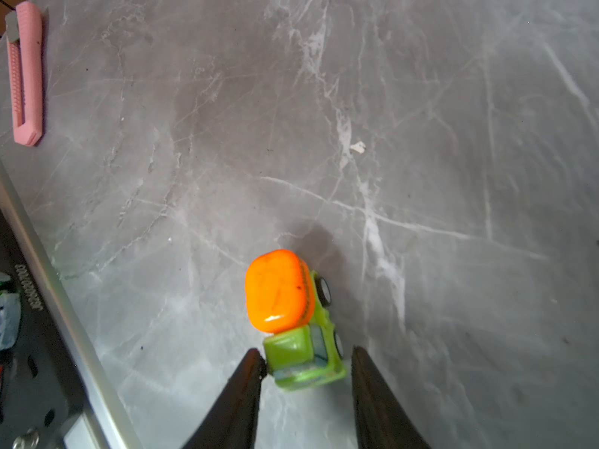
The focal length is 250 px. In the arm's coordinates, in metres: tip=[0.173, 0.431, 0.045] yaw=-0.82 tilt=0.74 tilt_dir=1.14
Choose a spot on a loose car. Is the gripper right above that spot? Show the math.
Loose car: at (289, 307)
Going straight down, the gripper lands at: (302, 360)
Error right in the image ≈ -0.003 m
Error up in the image ≈ 0.018 m
Image right, in the arm's axes = (cos(yaw), sin(yaw)) = (cos(-0.82), sin(-0.82)) = (0.682, -0.731)
Image up, in the arm's axes = (-sin(yaw), cos(yaw)) = (0.731, 0.682)
Move = error right * image right + error up * image up = -0.003 * (0.682, -0.731) + 0.018 * (0.731, 0.682) = (0.011, 0.014) m
Goal = tip + move = (0.173, 0.431) + (0.011, 0.014) = (0.184, 0.445) m
Length of the move = sqrt(0.011^2 + 0.014^2) = 0.018 m
Lined up (within 0.02 m)? 0.018 < 0.02, so yes
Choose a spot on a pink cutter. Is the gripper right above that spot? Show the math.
Pink cutter: at (25, 74)
Going straight down, the gripper lands at: (302, 360)
Error right in the image ≈ -0.269 m
Error up in the image ≈ 0.195 m
Image right, in the arm's axes = (cos(yaw), sin(yaw)) = (cos(-0.82), sin(-0.82)) = (0.682, -0.731)
Image up, in the arm's axes = (-sin(yaw), cos(yaw)) = (0.731, 0.682)
Move = error right * image right + error up * image up = -0.269 * (0.682, -0.731) + 0.195 * (0.731, 0.682) = (-0.041, 0.330) m
Goal = tip + move = (0.173, 0.431) + (-0.041, 0.330) = (0.132, 0.761) m
Length of the move = sqrt((-0.041)^2 + 0.330^2) = 0.333 m
Lined up (within 0.02 m)? 0.333 >= 0.02, so no
